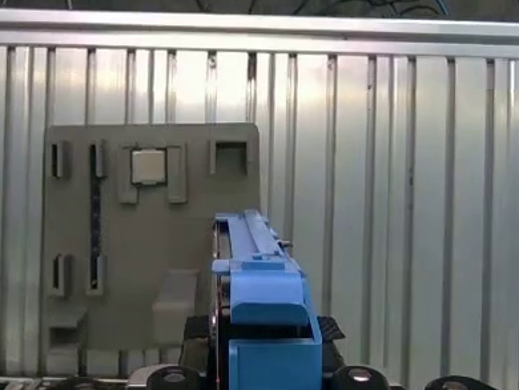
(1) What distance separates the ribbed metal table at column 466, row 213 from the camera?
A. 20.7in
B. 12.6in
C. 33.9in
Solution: A
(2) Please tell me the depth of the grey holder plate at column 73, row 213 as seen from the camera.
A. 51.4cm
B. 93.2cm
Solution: A
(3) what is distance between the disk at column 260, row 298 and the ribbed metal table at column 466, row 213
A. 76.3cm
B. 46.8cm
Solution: B
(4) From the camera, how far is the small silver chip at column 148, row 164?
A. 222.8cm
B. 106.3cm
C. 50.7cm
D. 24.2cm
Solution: C
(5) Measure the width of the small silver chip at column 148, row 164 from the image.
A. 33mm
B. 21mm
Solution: A
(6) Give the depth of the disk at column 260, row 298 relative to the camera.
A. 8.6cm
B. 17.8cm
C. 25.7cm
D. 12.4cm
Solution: D
